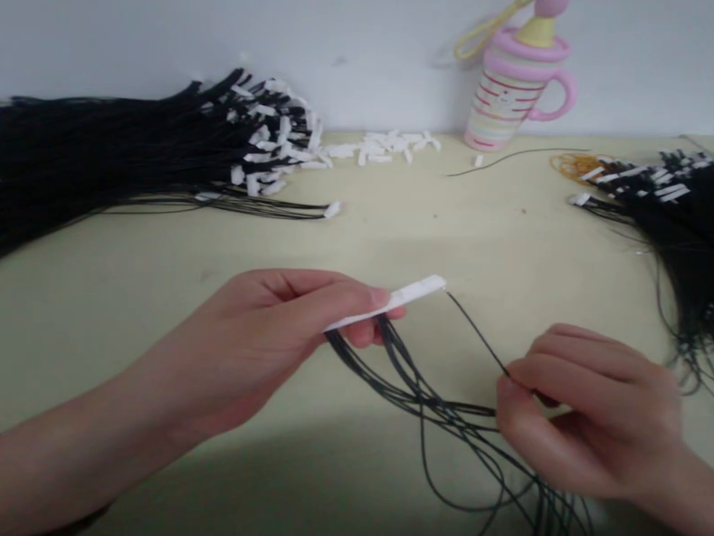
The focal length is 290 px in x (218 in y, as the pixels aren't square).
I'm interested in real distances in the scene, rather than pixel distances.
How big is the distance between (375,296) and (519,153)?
1.488ft

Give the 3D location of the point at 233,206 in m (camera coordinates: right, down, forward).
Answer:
(-0.124, -0.086, 0.327)

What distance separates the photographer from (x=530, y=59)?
26.5cm

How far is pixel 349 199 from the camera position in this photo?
346 mm

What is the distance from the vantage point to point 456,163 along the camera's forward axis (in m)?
0.379

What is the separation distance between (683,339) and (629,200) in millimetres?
242

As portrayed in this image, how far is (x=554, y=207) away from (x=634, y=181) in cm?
14.6

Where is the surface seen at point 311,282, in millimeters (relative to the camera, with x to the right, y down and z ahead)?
(-21, 9, 150)

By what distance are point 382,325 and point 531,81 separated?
40.7 centimetres

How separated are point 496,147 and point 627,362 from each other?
0.427 metres

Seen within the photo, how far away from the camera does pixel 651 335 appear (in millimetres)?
233

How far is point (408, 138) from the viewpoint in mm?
412

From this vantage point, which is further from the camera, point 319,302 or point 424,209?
point 424,209

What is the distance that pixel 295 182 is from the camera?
360 millimetres

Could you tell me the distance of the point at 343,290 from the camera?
0.406 feet

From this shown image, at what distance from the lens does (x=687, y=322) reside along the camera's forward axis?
0.233 metres

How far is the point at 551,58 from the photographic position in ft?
0.850

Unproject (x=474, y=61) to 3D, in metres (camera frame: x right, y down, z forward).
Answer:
(0.152, -0.364, 0.326)

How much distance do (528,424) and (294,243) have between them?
0.864 ft
